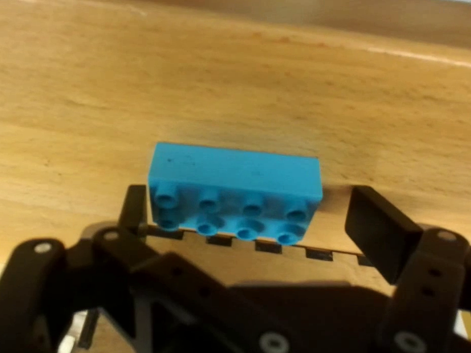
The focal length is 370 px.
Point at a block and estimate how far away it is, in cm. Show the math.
Pixel: (237, 174)
Edge pixels: (147, 185), (319, 203)
Apparent size = sqrt((319 - 147)^2 + (203 - 185)^2) = 173 px
Real size ≈ 6.3 cm
Depth = focal length * real size / apparent size = 370 * 6.3 / 173 = 13.5 cm
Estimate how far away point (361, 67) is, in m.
0.113
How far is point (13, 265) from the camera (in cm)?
9.8
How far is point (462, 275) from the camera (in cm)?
9.0
